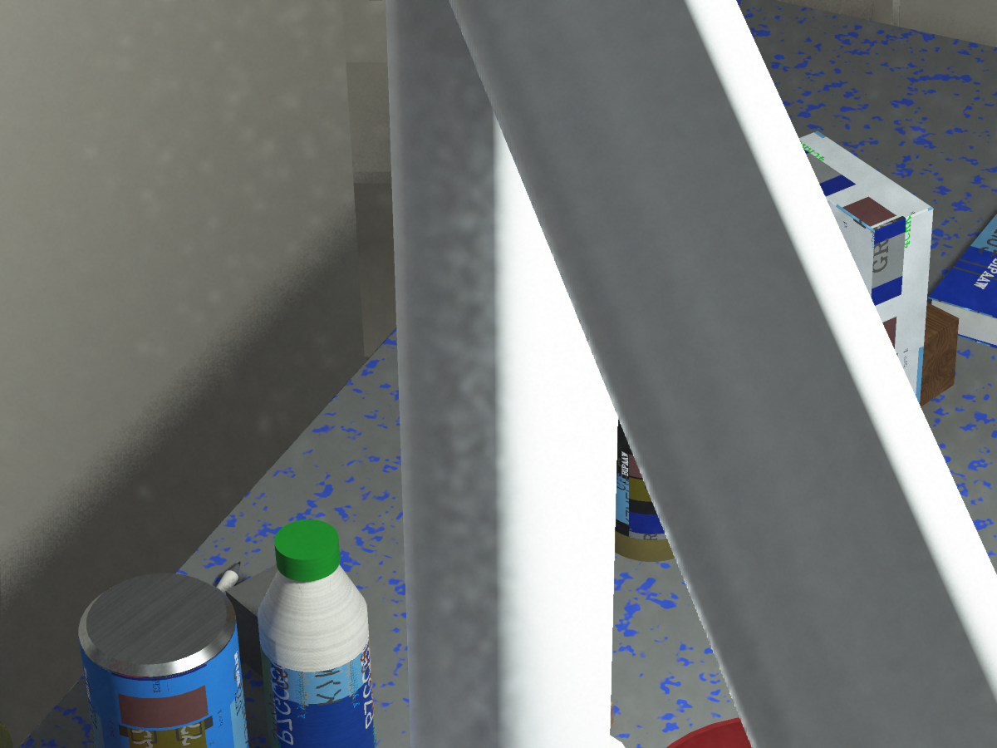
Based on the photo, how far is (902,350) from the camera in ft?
5.298

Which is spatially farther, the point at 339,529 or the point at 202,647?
the point at 339,529

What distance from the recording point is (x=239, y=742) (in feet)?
4.766

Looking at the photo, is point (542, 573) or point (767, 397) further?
point (542, 573)

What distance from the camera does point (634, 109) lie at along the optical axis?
82.5 centimetres

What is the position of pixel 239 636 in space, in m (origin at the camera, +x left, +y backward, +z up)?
(0.133, -1.554, -0.134)

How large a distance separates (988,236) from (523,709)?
0.808 metres

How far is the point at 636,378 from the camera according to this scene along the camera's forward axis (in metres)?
0.812

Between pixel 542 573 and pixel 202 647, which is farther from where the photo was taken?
pixel 202 647

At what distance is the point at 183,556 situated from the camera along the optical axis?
90.43 inches

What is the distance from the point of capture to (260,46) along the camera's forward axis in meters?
2.209

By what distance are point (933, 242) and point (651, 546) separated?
0.355 metres

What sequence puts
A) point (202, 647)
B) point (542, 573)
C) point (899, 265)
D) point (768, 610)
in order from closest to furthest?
point (768, 610)
point (542, 573)
point (202, 647)
point (899, 265)

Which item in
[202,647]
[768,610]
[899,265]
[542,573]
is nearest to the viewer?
[768,610]

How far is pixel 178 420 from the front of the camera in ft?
7.337

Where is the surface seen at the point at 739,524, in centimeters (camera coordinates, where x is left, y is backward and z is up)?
(-6.2, -78.2, -3.9)

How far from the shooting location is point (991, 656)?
0.763 metres

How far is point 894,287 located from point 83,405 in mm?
721

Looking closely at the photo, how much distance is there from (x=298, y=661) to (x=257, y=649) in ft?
0.411

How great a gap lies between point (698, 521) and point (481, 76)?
16.3 centimetres

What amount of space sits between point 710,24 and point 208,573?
0.833m

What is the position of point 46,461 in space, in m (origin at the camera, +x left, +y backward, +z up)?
(0.310, -2.078, -0.060)

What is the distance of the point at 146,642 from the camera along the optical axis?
4.623ft
